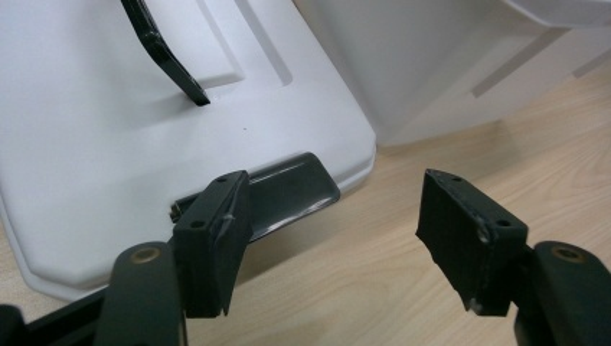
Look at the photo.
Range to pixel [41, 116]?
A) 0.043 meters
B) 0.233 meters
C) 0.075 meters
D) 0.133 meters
D)

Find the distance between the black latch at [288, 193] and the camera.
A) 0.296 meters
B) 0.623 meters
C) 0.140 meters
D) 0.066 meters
C)

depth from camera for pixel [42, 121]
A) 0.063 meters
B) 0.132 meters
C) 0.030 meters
B)

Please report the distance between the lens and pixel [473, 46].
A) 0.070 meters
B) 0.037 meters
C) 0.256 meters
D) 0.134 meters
D)

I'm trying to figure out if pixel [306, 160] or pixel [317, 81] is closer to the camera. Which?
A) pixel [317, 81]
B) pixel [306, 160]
B)

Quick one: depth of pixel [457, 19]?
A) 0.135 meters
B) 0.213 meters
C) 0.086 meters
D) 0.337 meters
A)

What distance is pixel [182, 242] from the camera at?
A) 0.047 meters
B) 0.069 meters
B)

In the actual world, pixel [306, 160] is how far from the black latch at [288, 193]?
0.021 meters.

